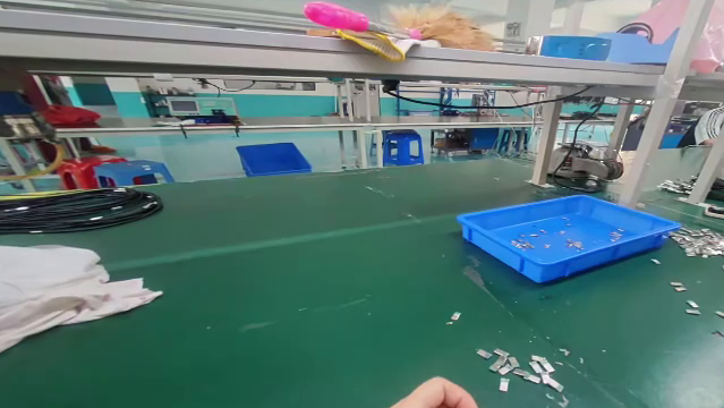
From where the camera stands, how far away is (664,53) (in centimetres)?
59.7

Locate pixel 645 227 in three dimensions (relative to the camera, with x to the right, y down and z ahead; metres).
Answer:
(0.587, 0.066, 0.615)

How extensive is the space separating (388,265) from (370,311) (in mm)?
125

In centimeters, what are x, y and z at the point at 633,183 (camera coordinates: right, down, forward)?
(63.7, -6.7, 70.5)

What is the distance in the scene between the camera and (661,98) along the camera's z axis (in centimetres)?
60.6

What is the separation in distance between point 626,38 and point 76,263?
1118mm

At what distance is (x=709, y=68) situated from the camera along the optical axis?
0.621 m

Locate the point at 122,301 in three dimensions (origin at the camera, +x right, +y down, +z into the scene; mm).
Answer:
(-302, 173, 546)

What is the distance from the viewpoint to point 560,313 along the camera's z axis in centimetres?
42.1

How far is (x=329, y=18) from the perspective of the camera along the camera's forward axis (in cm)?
30.3

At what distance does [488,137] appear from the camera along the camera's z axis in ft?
15.635

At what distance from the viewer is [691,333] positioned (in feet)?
1.155

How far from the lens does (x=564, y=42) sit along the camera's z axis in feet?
1.965

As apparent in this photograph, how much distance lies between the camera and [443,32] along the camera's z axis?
50.9 cm

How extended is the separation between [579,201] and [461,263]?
1.403ft
